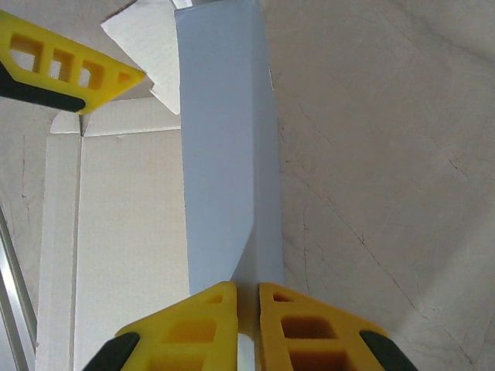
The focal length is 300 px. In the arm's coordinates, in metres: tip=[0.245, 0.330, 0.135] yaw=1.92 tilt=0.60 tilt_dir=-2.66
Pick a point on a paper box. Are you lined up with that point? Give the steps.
Paper box: at (160, 212)
Where the gripper would land if lowered straight down: (264, 259)
Offset right in the image ~ -0.079 m
Offset up in the image ~ 0.035 m
Image right, in the arm's axes = (cos(yaw), sin(yaw)) = (cos(1.92), sin(1.92)) = (-0.342, 0.940)
Image up, in the arm's axes = (-sin(yaw), cos(yaw)) = (-0.940, -0.342)
Move = offset right * image right + offset up * image up = -0.079 * (-0.342, 0.940) + 0.035 * (-0.940, -0.342) = (-0.006, -0.086) m
Target = tip + move = (0.245, 0.330) + (-0.006, -0.086) = (0.239, 0.244) m
Length of the move = sqrt((-0.006)**2 + (-0.086)**2) = 0.086 m
Lined up (within 0.02 m)? 0.086 >= 0.02, so no
